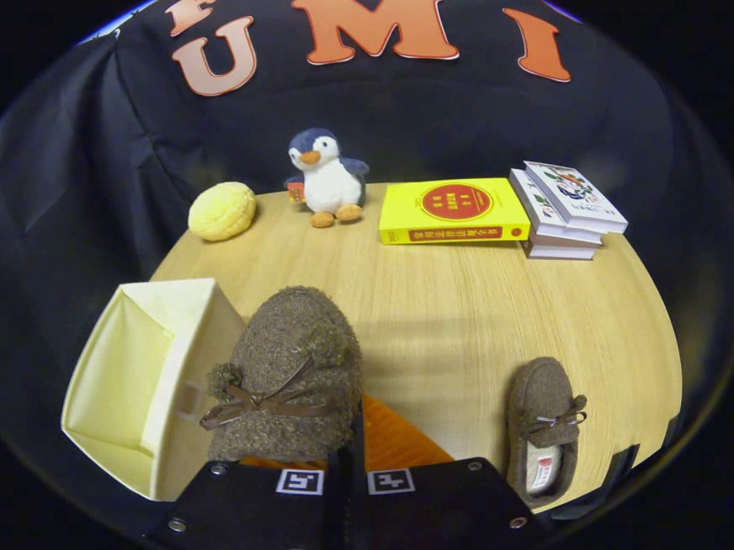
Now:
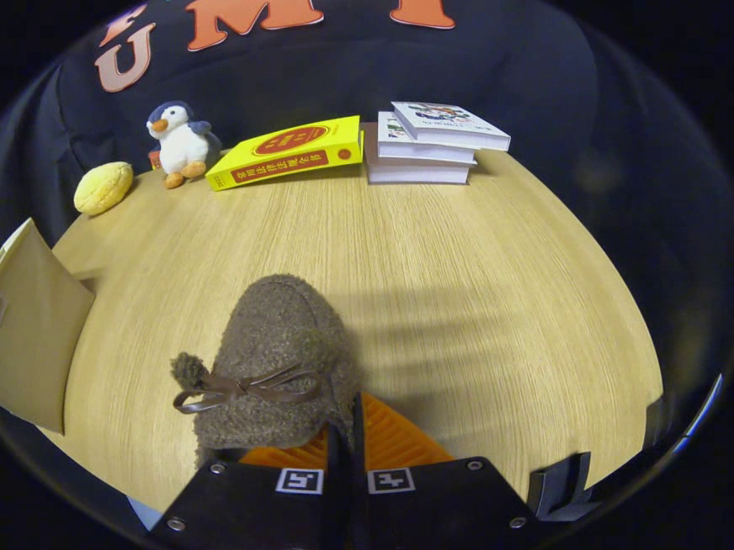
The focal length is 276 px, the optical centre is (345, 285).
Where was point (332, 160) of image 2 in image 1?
[505, 235]
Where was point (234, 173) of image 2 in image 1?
[411, 232]
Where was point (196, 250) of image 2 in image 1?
[401, 314]
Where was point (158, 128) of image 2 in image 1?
[309, 159]
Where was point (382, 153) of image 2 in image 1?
[540, 231]
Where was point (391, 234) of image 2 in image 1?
[557, 312]
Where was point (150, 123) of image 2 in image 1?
[296, 151]
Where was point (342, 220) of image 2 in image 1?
[523, 297]
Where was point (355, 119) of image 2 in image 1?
[506, 185]
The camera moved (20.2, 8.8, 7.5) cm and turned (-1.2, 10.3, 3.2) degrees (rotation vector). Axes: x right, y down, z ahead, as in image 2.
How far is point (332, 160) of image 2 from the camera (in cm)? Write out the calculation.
Same point in image 1: (505, 235)
Lens distortion: too large to triangulate
Estimated depth ≈ 37.0 cm
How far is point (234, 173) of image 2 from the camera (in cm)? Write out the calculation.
Same point in image 1: (411, 232)
Lens distortion: too large to triangulate
Estimated depth ≈ 38.6 cm
